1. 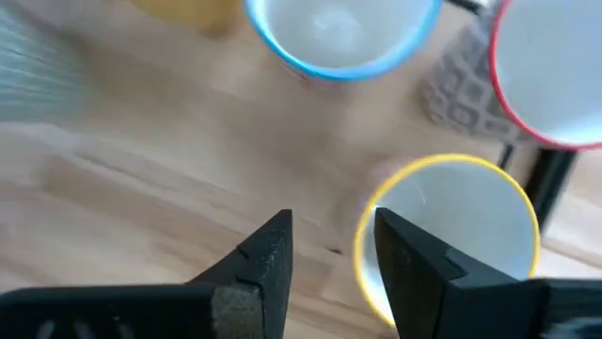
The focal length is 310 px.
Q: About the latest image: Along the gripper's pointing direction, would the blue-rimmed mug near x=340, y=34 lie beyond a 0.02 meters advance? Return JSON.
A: {"answer": true}
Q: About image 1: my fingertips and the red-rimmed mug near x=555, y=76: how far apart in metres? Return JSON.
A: {"answer_m": 0.113}
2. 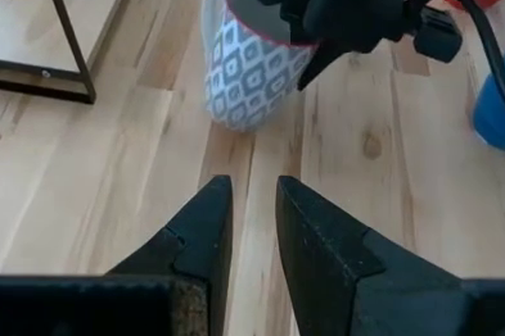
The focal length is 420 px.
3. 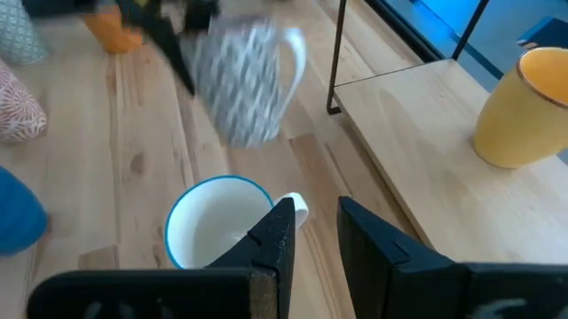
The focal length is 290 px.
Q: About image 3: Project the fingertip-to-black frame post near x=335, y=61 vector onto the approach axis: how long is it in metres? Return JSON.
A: {"answer_m": 0.272}
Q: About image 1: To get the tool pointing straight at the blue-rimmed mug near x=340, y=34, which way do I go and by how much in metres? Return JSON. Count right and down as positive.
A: {"right_m": 0.003, "down_m": -0.064}
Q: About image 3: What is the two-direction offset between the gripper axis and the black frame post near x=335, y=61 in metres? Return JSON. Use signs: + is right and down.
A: {"right_m": 0.045, "down_m": -0.045}
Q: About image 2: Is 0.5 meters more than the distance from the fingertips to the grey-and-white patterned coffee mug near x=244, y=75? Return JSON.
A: {"answer": true}
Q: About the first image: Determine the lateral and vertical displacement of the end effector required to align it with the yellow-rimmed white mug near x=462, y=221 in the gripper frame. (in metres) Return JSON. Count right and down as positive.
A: {"right_m": 0.058, "down_m": 0.012}
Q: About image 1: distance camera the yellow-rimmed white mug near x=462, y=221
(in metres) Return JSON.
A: {"answer_m": 0.133}
